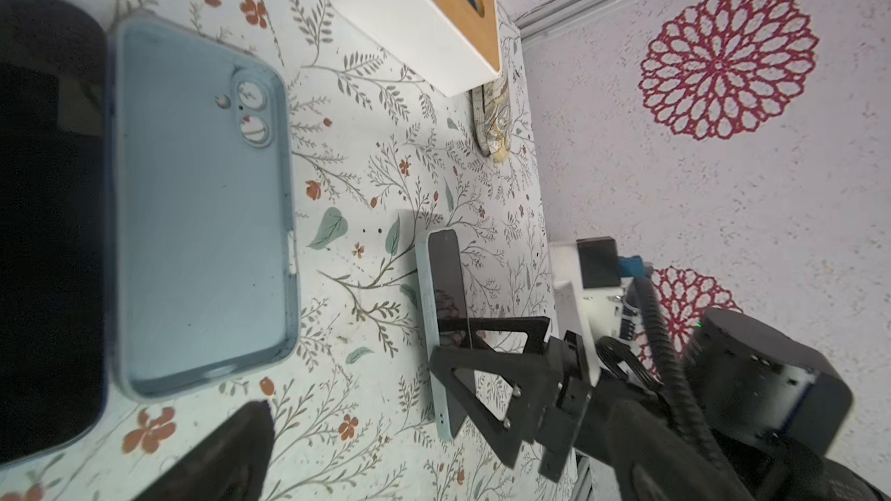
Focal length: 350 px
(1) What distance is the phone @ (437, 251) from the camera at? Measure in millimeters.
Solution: 287 mm.
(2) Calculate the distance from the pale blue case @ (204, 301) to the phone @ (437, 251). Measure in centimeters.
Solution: 16.2 cm.
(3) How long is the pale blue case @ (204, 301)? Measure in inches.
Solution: 6.1 in.
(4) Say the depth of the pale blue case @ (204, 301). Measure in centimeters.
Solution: 16.0 cm.
